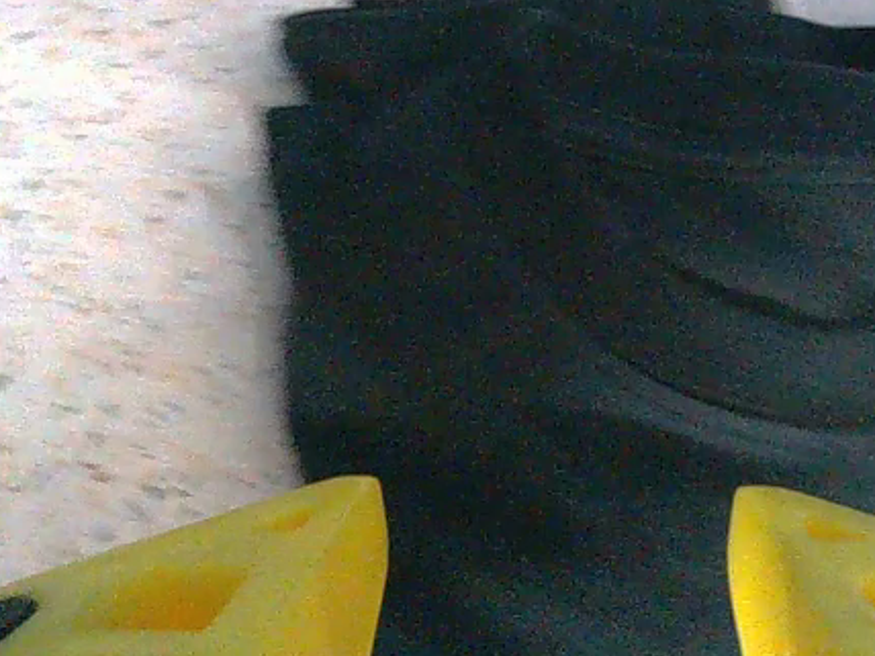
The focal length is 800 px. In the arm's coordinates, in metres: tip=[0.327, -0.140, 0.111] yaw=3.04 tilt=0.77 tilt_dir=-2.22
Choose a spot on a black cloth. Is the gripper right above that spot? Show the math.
Black cloth: at (616, 285)
Spot straight below the gripper: (422, 473)
Offset right in the picture ≈ 0.030 m
Offset up in the picture ≈ 0.033 m
Picture right, in the arm's axes = (cos(yaw), sin(yaw)) = (cos(3.04), sin(3.04)) = (-0.995, 0.101)
Picture up, in the arm's axes = (-sin(yaw), cos(yaw)) = (-0.101, -0.995)
Move = offset right × picture right + offset up × picture up = 0.030 × (-0.995, 0.101) + 0.033 × (-0.101, -0.995) = (-0.033, -0.030) m
Goal = tip + move = (0.327, -0.140) + (-0.033, -0.030) = (0.294, -0.170) m
Distance to move = √((-0.033)² + (-0.030)²) = 0.045 m
Lined up (within 0.02 m)? 0.045 ≥ 0.02, so no
